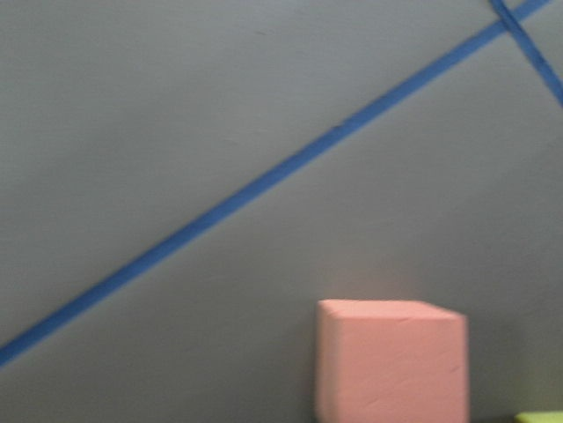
The estimated depth of the spot at <349, 354> from the camera is 190 mm.
The camera's distance to the spot at <154, 107> comes out to 251 mm.
Of the two, the spot at <429, 389> and the spot at <385, 300>, the one nearest the camera is the spot at <429, 389>.
The spot at <343, 109> has a depth from the camera of 258 mm.
The camera is separated from the spot at <325, 167> by 253 mm.
The photo places the spot at <98, 106> at a depth of 250 mm.
In the real scene, the spot at <349, 354> and the spot at <98, 106> are separated by 203 mm, point to point.
